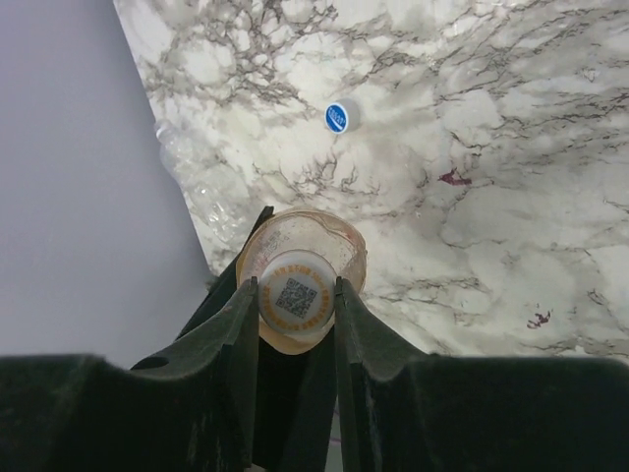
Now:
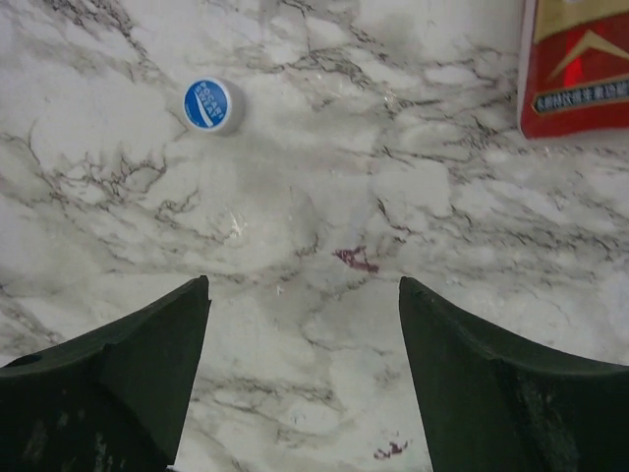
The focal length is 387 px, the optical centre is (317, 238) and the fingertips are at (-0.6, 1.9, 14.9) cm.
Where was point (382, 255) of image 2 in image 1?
[469, 169]
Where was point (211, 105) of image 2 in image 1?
[338, 117]
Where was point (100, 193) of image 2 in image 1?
[314, 186]
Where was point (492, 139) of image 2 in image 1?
[510, 53]
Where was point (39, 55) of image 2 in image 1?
[270, 126]
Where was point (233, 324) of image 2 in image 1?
[401, 244]
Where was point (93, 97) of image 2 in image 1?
[295, 137]
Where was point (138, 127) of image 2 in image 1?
[317, 143]
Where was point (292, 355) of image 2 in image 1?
[442, 257]
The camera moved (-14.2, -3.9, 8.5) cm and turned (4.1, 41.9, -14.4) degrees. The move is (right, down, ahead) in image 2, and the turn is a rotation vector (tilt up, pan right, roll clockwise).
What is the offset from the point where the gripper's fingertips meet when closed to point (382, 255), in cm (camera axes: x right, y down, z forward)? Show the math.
In image 1: (469, 169)
Lens distortion: small
Corrected for the turn = (469, 169) rotated by (-4.1, -41.9, 14.4) degrees = (184, 202)
Parallax in x = 184 - 382 = -198 px
Pixels from centre = 184 - 317 = -133 px
Depth = (focal length * move right - pixels from centre * move ahead) / parallax = (387 * (-14.2) - (-133) * 8.5) / (-198) = (-5495.4 - (-1130.5)) / (-198) = -4364.9 / (-198) = 22.0 cm
Right of the camera = (x - centre x) * depth / focal length = (382 - 317) * 22.0 / 387 = 3.7 cm
Down from the camera = (y - centre y) * depth / focal length = (255 - 238) * 22.0 / 387 = 1.0 cm
From the fingertips = (right, down, depth) - fingertips = (3.7, 1.0, 22.0) - (-0.6, 1.9, 14.9) = (4.3, -0.9, 7.1) cm
Would closing now pinch that exact spot? no
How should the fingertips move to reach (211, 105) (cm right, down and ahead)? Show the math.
In image 1: (338, 117)
Lens distortion: small
Corrected for the turn = (338, 117) rotated by (-4.1, -41.9, 14.4) degrees = (52, 92)
Parallax in x = 52 - 211 = -159 px
Pixels from centre = 52 - 317 = -265 px
Depth = (focal length * move right - pixels from centre * move ahead) / parallax = (387 * (-14.2) - (-265) * 8.5) / (-159) = (-5495.4 - (-2252.5)) / (-159) = -3242.9 / (-159) = 20.4 cm
Right of the camera = (x - centre x) * depth / focal length = (211 - 317) * 20.4 / 387 = -5.6 cm
Down from the camera = (y - centre y) * depth / focal length = (105 - 238) * 20.4 / 387 = -7.0 cm
From the fingertips = (right, down, depth) - fingertips = (-5.6, -7.0, 20.4) - (-0.6, 1.9, 14.9) = (-5.0, -8.9, 5.5) cm
Would closing now pinch that exact spot? no
